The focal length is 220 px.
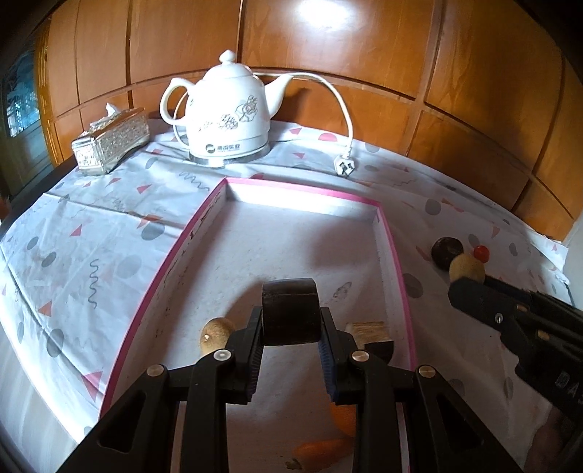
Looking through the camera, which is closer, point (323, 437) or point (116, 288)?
point (323, 437)

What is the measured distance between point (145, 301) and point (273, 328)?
99 mm

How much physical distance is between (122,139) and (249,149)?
0.294m

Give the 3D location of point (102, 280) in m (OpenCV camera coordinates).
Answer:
(-0.189, 0.028, 0.167)

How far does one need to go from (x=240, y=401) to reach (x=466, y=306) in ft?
0.392

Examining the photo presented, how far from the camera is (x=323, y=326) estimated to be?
0.329 ft

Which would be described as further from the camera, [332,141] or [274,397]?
[332,141]

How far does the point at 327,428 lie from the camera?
0.361ft

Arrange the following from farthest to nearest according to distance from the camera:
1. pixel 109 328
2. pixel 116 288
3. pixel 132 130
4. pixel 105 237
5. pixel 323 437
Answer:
pixel 132 130
pixel 105 237
pixel 116 288
pixel 109 328
pixel 323 437

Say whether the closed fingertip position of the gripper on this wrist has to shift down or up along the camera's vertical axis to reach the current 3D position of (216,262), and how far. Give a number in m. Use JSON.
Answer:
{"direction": "up", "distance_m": 0.027}

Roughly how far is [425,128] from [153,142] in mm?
609

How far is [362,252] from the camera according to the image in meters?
0.219

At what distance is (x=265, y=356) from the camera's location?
142 mm

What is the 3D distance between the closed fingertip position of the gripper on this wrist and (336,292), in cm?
6.7

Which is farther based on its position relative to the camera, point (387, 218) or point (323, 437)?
point (387, 218)

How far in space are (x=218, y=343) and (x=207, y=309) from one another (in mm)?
45

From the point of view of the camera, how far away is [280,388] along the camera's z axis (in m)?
0.128

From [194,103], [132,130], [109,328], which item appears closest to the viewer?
[109,328]

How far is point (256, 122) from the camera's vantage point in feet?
1.000

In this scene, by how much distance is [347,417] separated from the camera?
9.3 centimetres

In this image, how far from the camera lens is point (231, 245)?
20.9cm

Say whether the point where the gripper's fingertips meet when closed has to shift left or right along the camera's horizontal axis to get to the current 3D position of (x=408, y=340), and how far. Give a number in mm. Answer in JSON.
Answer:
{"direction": "right", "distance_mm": 82}

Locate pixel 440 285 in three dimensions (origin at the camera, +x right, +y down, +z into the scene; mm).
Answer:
(167, 36, 205)

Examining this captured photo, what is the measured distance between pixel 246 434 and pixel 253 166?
0.324 metres

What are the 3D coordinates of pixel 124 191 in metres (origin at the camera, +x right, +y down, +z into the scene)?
(-0.262, -0.098, 0.273)

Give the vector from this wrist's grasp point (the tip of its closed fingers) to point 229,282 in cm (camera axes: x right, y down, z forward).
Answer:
(-5.0, -1.1, 5.0)

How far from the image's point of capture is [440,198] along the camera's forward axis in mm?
353
